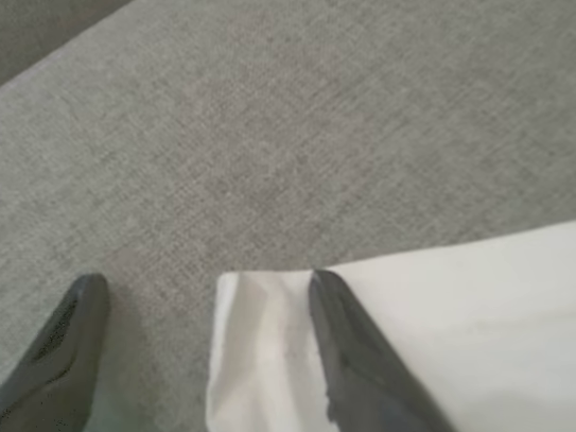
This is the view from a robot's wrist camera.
the spot at pixel 42,268 depth from viewpoint - 0.106 m
line length the spot at pixel 119,67 to the spot at pixel 182,53 - 0.018 m
more distant of the spot at pixel 413,426 / the spot at pixel 47,85 - The spot at pixel 47,85
measured depth of the spot at pixel 39,47 - 0.225 m
depth at the spot at pixel 119,67 - 0.137 m
the spot at pixel 182,53 range from camera - 0.138 m
distance camera to the spot at pixel 418,404 - 0.077 m
